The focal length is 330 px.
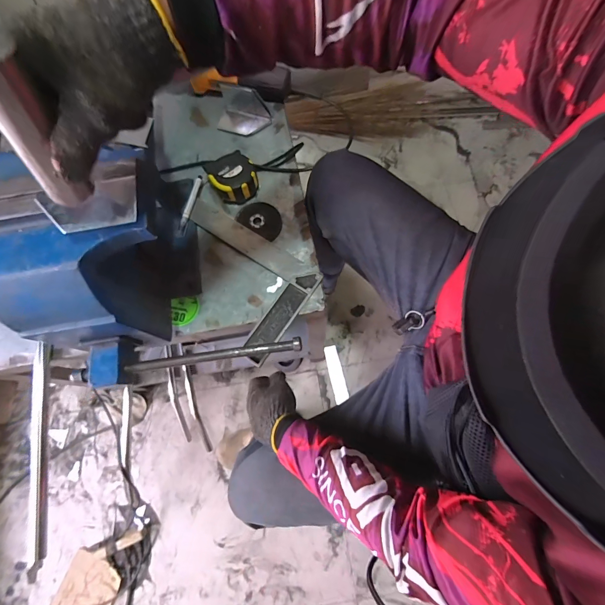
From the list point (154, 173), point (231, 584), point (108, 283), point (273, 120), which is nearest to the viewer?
point (108, 283)

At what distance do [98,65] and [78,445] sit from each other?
1.12 m

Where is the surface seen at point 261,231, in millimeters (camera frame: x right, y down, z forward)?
(-75, -128, 590)

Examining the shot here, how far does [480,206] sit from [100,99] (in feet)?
4.17

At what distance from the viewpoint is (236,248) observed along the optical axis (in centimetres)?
58.7

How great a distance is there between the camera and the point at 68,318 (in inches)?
14.26

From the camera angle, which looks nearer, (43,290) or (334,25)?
(334,25)

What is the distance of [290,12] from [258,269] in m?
0.37

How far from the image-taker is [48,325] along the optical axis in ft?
1.20

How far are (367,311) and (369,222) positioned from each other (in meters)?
0.61

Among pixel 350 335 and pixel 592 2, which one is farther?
pixel 350 335

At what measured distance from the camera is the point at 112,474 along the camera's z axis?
3.209ft

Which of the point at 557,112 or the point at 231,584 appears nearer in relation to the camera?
the point at 557,112

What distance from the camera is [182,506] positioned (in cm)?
93.7

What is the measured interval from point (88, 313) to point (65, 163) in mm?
174

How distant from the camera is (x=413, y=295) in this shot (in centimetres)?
53.5

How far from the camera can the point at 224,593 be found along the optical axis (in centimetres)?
86.6

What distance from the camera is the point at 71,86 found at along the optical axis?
22.4 centimetres

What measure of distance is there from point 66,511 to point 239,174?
1.07 metres

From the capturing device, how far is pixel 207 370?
92.9 centimetres

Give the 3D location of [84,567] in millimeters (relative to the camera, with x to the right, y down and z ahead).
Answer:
(-588, 715, 882)

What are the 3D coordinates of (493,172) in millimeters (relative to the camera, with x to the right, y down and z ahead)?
(716, -486, 1223)

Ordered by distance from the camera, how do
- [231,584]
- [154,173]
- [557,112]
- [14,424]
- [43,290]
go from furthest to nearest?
[14,424] > [231,584] > [154,173] > [43,290] > [557,112]
